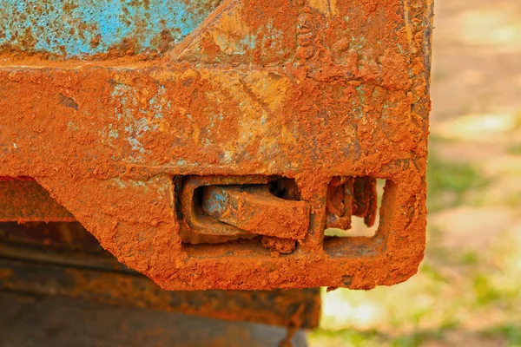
How long is the metal latch at pixel (256, 210), measured along its longest visible side (cm)? Just the number.
12.0
Judging by the image, how wide do you think the metal latch at pixel (256, 210) is (cm)? Just the number.
5.4
Compute the depth of the metal latch at pixel (256, 210) in camera coordinates. Answer in cm. Just the number.
112.6
